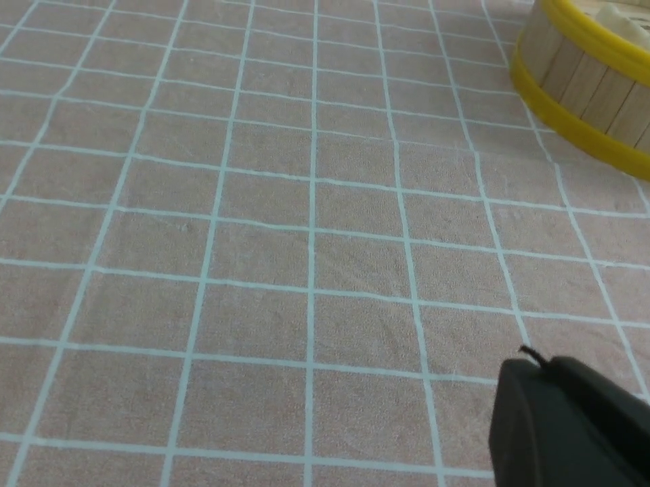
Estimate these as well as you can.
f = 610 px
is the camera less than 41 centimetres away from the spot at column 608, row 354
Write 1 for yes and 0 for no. 1
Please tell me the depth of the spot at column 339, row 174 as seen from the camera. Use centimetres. 33.4 centimetres
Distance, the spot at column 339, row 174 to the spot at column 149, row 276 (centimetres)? 12.2 centimetres
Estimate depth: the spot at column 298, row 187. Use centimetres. 32.1 centimetres
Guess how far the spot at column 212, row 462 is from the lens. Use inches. 8.2 inches
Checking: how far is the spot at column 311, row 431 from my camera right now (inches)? 8.8 inches
